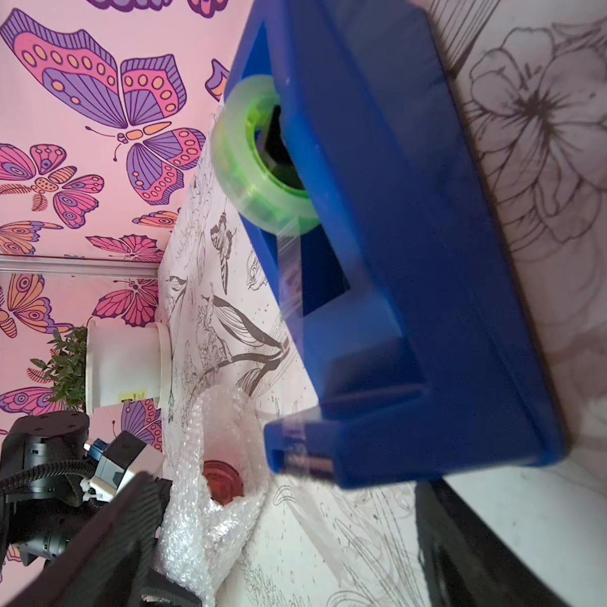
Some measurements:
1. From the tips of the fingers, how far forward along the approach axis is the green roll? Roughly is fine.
42 millimeters
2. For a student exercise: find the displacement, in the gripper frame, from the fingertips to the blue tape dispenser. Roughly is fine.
right by 32 millimeters / up by 56 millimeters / forward by 20 millimeters
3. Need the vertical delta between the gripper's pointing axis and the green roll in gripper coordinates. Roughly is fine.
up by 78 millimeters
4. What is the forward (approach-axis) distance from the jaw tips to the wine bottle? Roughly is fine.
107 millimeters
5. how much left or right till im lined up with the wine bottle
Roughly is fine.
left by 46 millimeters
